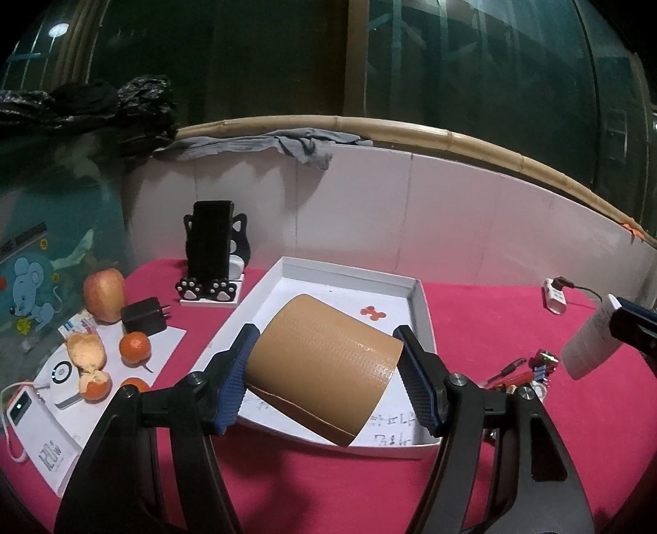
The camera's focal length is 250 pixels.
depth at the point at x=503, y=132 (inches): 20.7
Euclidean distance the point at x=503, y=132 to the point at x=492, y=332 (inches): 23.3
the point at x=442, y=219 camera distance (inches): 17.0
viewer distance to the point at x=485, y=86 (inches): 18.5
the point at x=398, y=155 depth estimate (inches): 15.2
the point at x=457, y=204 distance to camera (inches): 16.4
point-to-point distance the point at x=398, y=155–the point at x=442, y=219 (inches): 5.7
